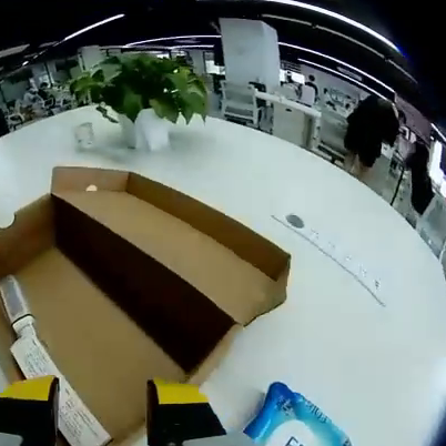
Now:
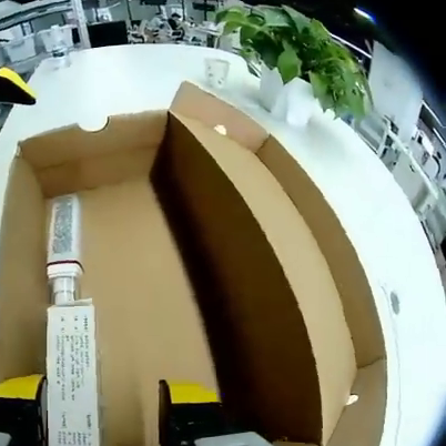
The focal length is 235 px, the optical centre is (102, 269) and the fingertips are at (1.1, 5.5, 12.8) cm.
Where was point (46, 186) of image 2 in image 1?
out of view
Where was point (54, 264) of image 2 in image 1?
[16, 322]
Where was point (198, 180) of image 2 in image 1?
[89, 232]
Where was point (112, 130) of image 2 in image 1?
[19, 222]
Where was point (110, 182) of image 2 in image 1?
[31, 259]
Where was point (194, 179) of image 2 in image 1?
[87, 232]
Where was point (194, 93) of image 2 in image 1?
[64, 172]
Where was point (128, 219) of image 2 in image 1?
[53, 278]
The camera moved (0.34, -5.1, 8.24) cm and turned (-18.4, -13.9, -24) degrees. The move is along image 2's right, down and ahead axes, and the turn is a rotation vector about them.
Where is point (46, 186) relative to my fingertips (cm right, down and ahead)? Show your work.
Same point in image 1: out of view, so can't triangulate
Depth by eye: about 24.5 cm
Right of the camera: about -6.3 cm
Down from the camera: about -9.2 cm
From the fingertips = (right, down, depth) - fingertips = (-6.3, -9.2, 24.5) - (1.1, 5.5, 12.8) = (-7.4, -14.7, 11.7) cm
Between the fingers? no
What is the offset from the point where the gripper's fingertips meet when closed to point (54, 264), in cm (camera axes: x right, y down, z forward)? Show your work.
Same point in image 1: (16, 322)
Lens distortion: small
Without the rotation = (16, 322) rotated by (18.4, 13.9, 24) degrees = (78, 221)
Shift in y = 221 - 264 = -43 px
Pixels from centre = 221 - 269 = -48 px
Depth = (focal length * move down - pixels from centre * move ahead) / shift = (235 * (-5.1) - (-48) * 8.24) / (-43) = (-1198.5 - (-395.52)) / (-43) = -802.98 / (-43) = 18.7 cm
Right of the camera = (x - centre x) * depth / focal length = (54 - 102) * 18.7 / 235 = -3.8 cm
Down from the camera = (y - centre y) * depth / focal length = (264 - 269) * 18.7 / 235 = -0.4 cm
From the fingertips = (right, down, depth) - fingertips = (-3.8, -0.4, 18.7) - (1.1, 5.5, 12.8) = (-4.9, -5.9, 5.9) cm
Between the fingers? no
